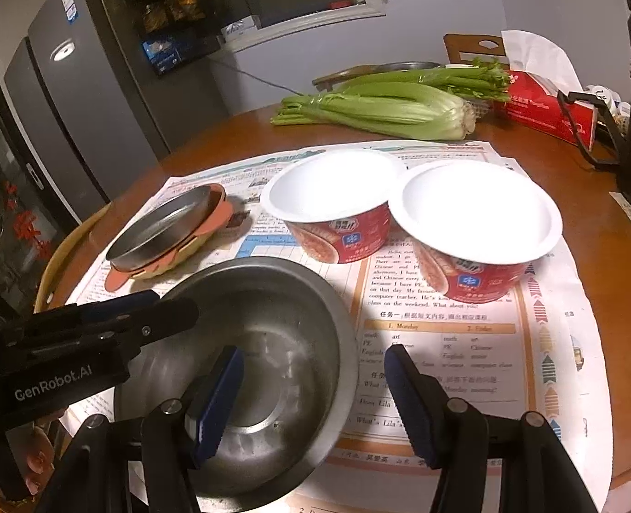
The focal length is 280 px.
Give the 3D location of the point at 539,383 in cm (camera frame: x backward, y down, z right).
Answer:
(-10.7, 6.7, 12.4)

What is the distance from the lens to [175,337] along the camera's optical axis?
17.2cm

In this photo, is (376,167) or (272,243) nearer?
(376,167)

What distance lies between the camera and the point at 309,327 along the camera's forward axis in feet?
0.523

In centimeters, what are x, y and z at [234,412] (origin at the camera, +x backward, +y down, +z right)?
(-14.5, 9.2, -4.9)

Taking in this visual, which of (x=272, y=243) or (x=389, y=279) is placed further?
(x=272, y=243)

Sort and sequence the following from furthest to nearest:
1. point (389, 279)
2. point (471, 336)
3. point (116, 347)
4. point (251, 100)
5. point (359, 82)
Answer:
point (251, 100), point (359, 82), point (389, 279), point (471, 336), point (116, 347)

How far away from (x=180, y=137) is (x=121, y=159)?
275mm

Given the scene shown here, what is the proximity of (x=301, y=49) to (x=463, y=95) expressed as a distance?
3.861ft

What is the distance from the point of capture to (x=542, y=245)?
4.20 inches

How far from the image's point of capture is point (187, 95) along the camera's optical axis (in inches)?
41.76

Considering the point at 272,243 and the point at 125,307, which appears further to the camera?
the point at 272,243

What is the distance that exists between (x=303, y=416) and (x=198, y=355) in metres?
0.087

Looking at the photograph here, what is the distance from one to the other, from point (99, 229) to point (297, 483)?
60.8 centimetres

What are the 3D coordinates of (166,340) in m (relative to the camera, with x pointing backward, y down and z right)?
(-0.167, 0.055, -0.102)

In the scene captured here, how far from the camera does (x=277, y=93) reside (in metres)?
1.328

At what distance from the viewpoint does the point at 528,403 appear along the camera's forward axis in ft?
0.336

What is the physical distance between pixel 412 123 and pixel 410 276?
244mm

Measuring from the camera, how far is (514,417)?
0.329 ft

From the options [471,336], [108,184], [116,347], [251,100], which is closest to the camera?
[116,347]

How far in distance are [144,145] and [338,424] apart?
1.139 m

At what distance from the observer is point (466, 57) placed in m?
0.844

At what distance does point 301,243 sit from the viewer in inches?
8.15
